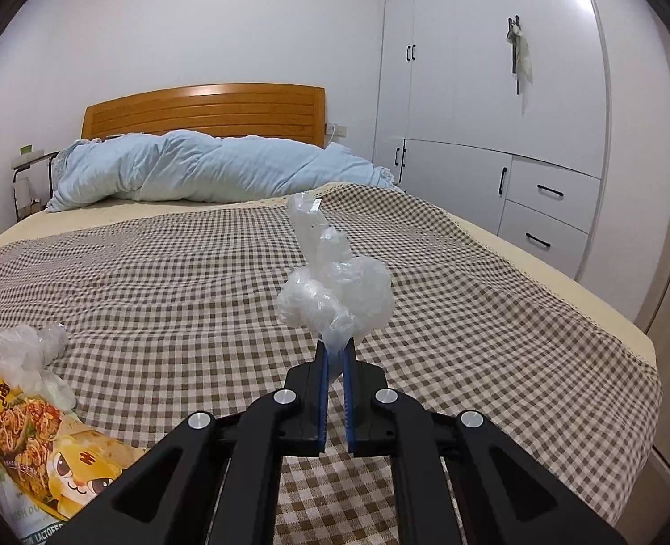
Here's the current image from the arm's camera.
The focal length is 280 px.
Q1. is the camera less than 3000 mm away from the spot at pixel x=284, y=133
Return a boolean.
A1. True

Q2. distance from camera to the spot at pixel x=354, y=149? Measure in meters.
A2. Around 1.95 m.

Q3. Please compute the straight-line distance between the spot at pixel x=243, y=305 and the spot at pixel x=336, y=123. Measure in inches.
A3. Around 75 in.

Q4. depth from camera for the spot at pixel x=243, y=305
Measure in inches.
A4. Around 11 in.

